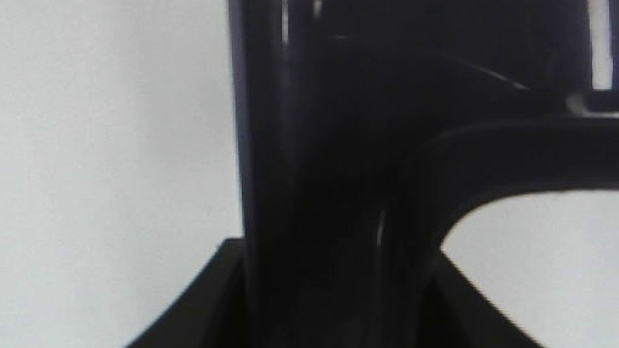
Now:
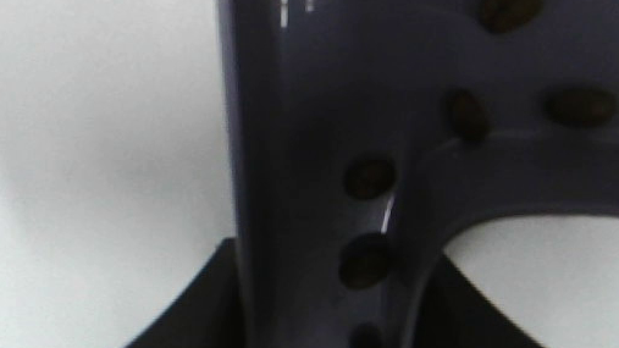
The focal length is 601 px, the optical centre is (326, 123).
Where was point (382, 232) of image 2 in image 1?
[377, 247]
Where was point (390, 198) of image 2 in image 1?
[383, 225]
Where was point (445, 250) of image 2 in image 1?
on the gripper
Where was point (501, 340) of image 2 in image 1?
on the gripper
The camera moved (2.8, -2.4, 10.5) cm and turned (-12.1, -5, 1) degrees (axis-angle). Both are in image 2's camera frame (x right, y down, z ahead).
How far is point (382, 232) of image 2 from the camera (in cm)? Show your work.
Match in image 1: (377, 247)
Lens distortion: small
Without the rotation = (377, 247) rotated by (12.1, 5, -1) degrees = (430, 118)
Shift in y = 118 − 232 = -114 px
Pixels from centre = 118 − 123 = -5 px
Depth = (focal length × move down − pixels from centre × move ahead) ÷ shift = (601 × (-2.4) − (-5) × 10.5) ÷ (-114) = (-1442.4 − (-52.5)) ÷ (-114) = -1389.9 ÷ (-114) = 12.2 cm
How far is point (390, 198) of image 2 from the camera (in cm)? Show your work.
Match in image 1: (383, 225)
Lens distortion: small
Without the rotation = (383, 225) rotated by (12.1, 5, -1) degrees = (436, 96)
Shift in y = 96 − 198 = -102 px
Pixels from centre = 96 − 123 = -27 px
Depth = (focal length × move down − pixels from centre × move ahead) ÷ shift = (601 × (-2.4) − (-27) × 10.5) ÷ (-102) = (-1442.4 − (-283.5)) ÷ (-102) = -1158.9 ÷ (-102) = 11.4 cm
